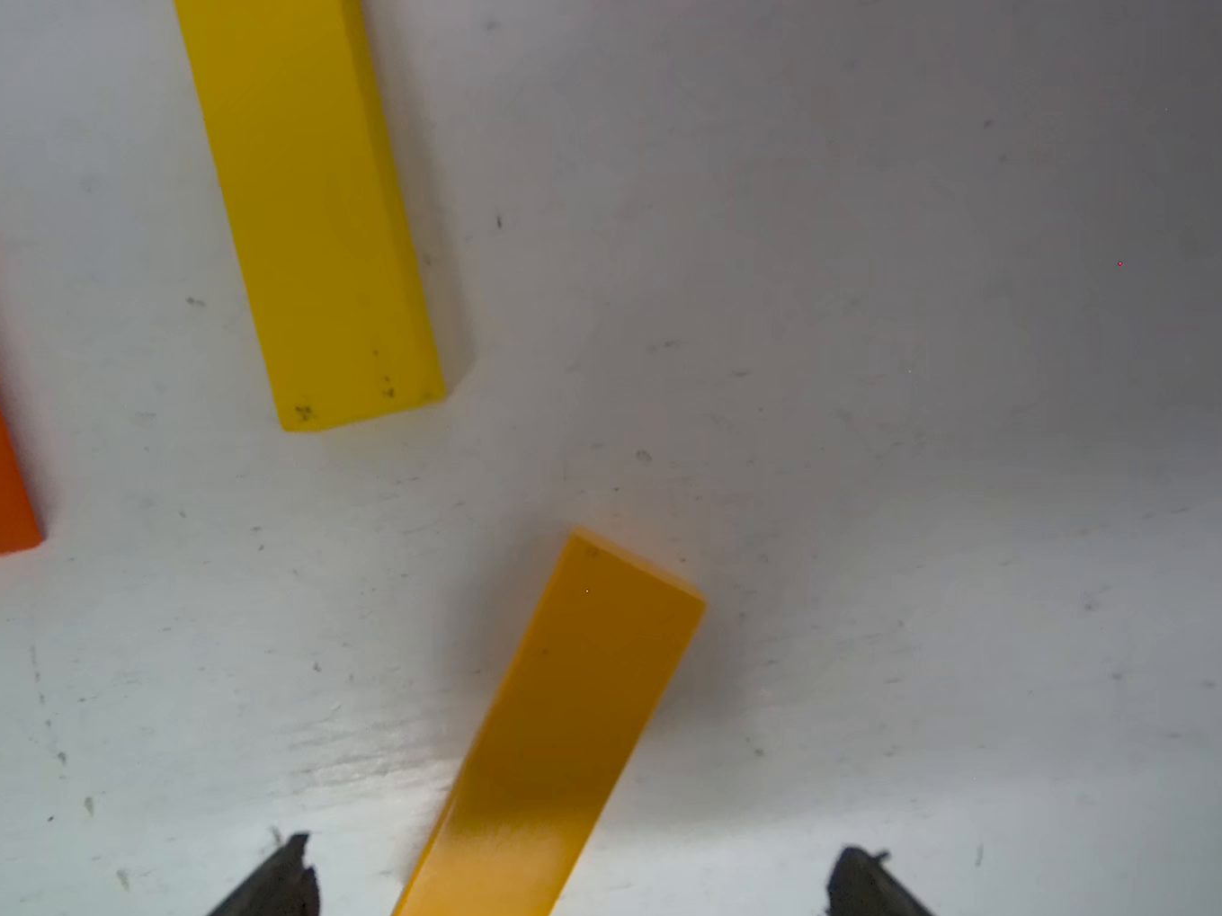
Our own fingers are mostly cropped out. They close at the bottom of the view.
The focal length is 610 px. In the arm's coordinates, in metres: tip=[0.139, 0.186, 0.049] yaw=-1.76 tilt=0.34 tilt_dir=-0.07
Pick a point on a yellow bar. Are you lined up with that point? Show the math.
Yellow bar: at (615, 616)
Going straight down, the gripper lands at: (581, 795)
Gap right in the image ≈ 0.006 m
Gap up in the image ≈ 0.035 m
Image right, in the arm's axes = (cos(yaw), sin(yaw)) = (cos(-1.76), sin(-1.76)) = (-0.188, -0.982)
Image up, in the arm's axes = (-sin(yaw), cos(yaw)) = (0.982, -0.188)
Move = gap right × image right + gap up × image up = 0.006 × (-0.188, -0.982) + 0.035 × (0.982, -0.188) = (0.033, -0.012) m
New position = tip + move = (0.139, 0.186) + (0.033, -0.012) = (0.172, 0.174) m
Length of the move = √(0.033² + (-0.012)²) = 0.035 m
Lined up (within 0.02 m)? 0.035 ≥ 0.02, so no
